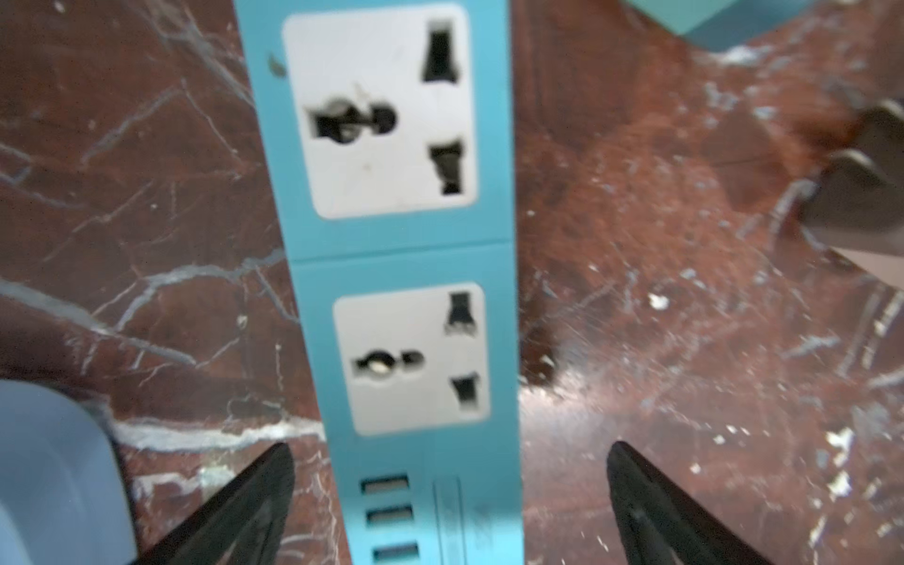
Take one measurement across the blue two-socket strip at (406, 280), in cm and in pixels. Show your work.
True size ≈ 4.9 cm
Endpoints: (292, 284), (515, 278)
Size in the image = √((515 − 292)² + (284 − 278)²) = 223 px
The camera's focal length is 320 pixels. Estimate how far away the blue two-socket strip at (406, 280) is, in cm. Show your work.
Distance from the camera = focal length × true size / size in the image = 320 × 4.9 / 223 = 7.0 cm
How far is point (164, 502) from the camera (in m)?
0.115
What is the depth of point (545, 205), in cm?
9.9
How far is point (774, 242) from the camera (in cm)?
10.8
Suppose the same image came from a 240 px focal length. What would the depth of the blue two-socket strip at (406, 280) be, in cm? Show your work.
Distance from the camera = focal length × true size / size in the image = 240 × 4.9 / 223 = 5.3 cm
